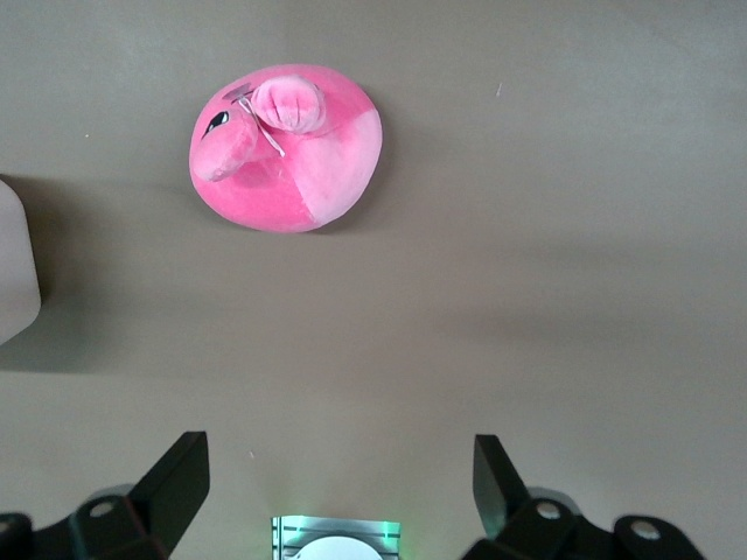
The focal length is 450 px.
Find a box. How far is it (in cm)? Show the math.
Location: (14, 268)
Edges: (21, 200), (21, 331)
Span in the image = 331 − 200 = 131 px
True span ≈ 15.5 cm
Depth = focal length × true span ÷ span in the image = 450 × 15.5 ÷ 131 = 53.2 cm
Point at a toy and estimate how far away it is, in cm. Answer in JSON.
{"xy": [286, 146], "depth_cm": 37.3}
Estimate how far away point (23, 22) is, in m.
0.468
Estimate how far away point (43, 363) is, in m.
0.597
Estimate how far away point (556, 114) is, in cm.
49.2
